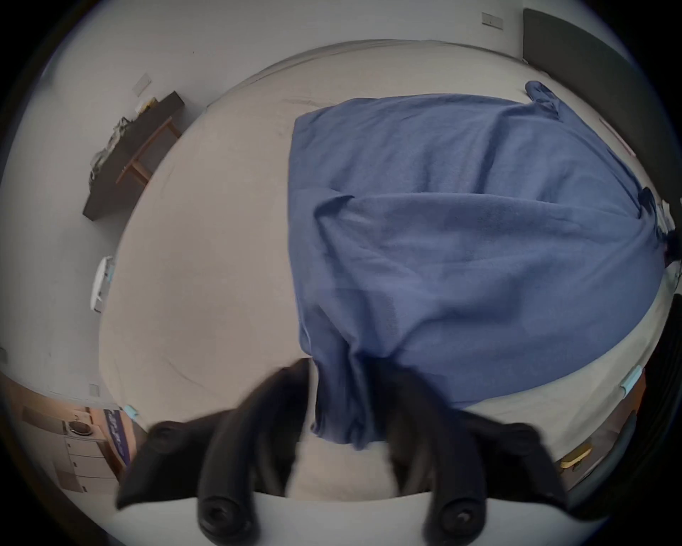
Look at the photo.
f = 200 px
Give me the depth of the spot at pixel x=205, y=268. approximately 174 mm
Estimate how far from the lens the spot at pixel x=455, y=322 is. approximately 116 mm
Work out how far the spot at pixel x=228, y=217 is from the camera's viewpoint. approximately 191 mm
